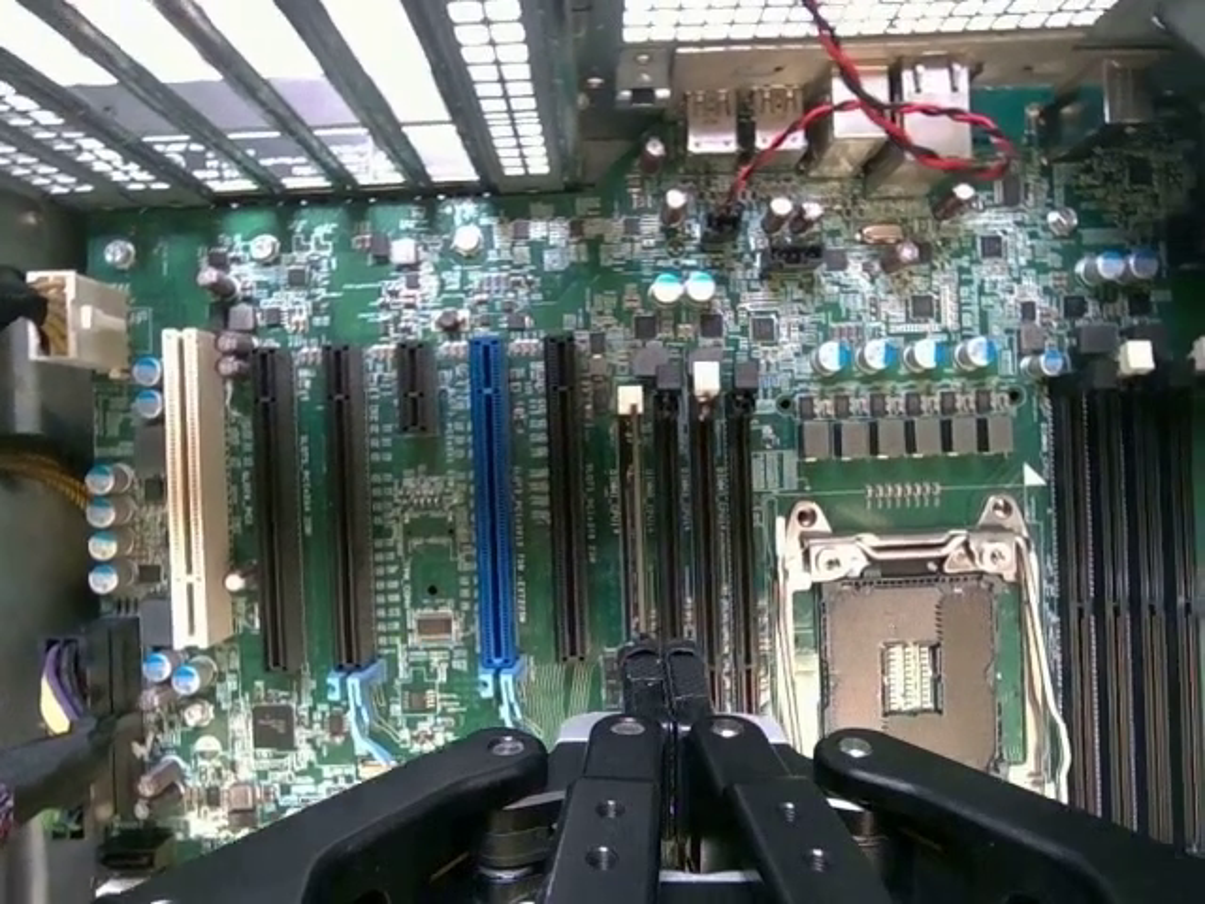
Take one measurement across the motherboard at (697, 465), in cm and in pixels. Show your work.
Real size ≈ 27.1 cm
Opposite edges: (91, 506), (1051, 442)
Apparent size = sqrt((1051 - 91)^2 + (506 - 442)^2) = 962 px
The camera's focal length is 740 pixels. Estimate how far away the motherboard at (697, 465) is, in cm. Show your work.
Depth = focal length * real size / apparent size = 740 * 27.1 / 962 = 20.8 cm
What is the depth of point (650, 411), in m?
0.21
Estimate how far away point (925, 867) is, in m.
0.09
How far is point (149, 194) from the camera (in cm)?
20.2
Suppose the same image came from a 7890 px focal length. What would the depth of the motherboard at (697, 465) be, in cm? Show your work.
Depth = focal length * real size / apparent size = 7890 * 27.1 / 962 = 222.3 cm
